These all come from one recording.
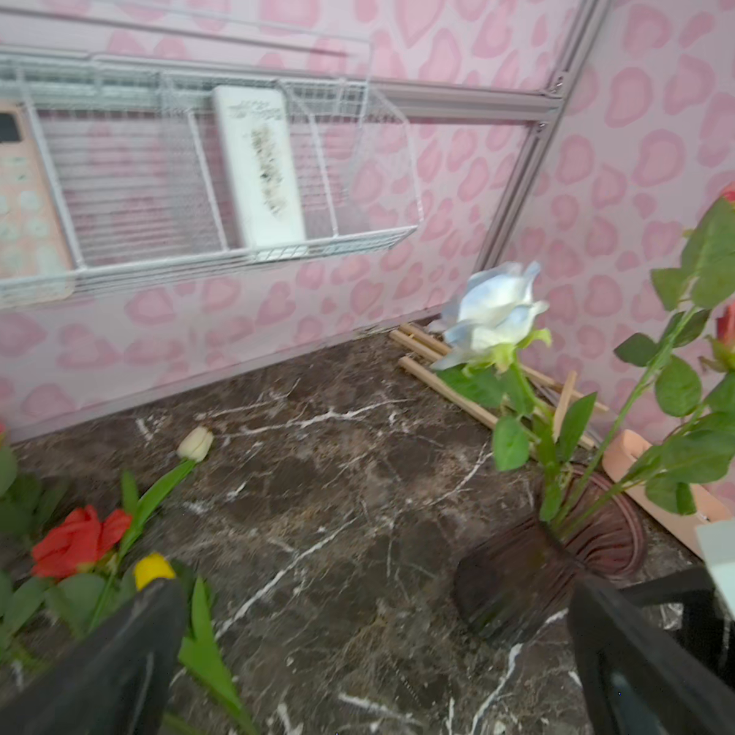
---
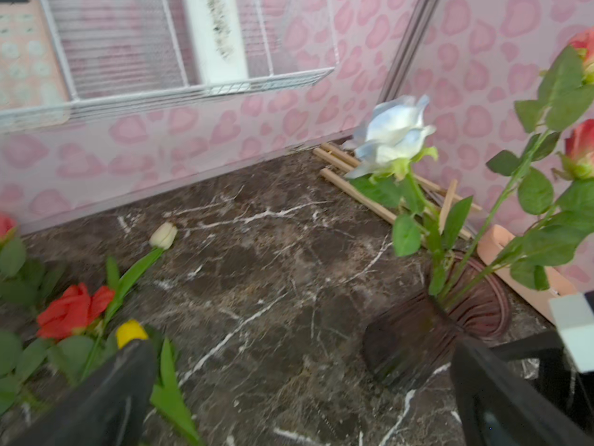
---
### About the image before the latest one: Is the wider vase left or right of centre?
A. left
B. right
B

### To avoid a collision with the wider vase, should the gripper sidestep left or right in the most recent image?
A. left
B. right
A

